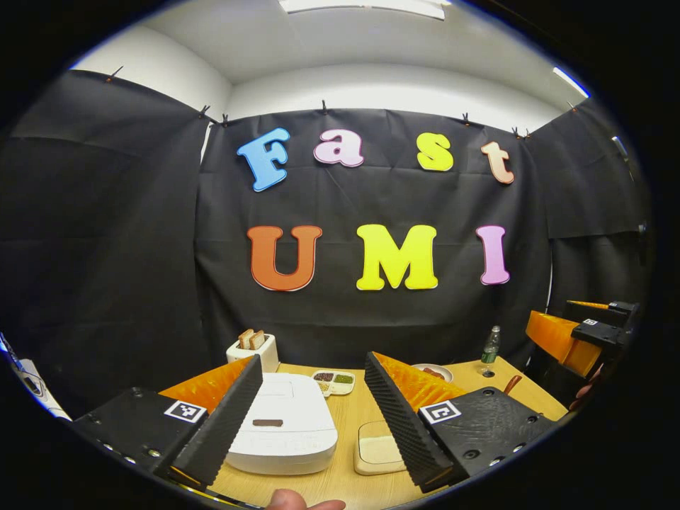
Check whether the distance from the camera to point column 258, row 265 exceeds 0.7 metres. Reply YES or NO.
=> YES.
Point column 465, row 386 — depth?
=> 0.536 metres.
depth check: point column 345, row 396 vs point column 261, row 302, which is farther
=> Point column 261, row 302.
